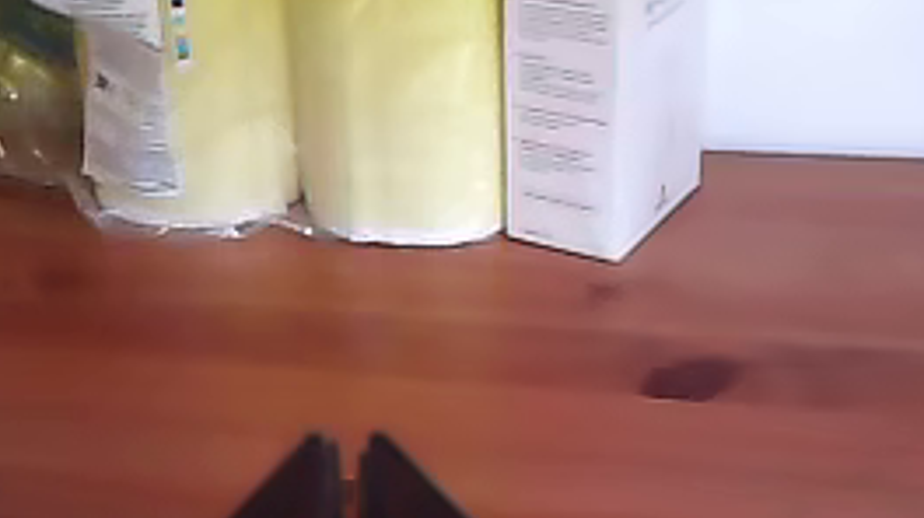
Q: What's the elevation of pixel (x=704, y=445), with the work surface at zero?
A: 0.0cm
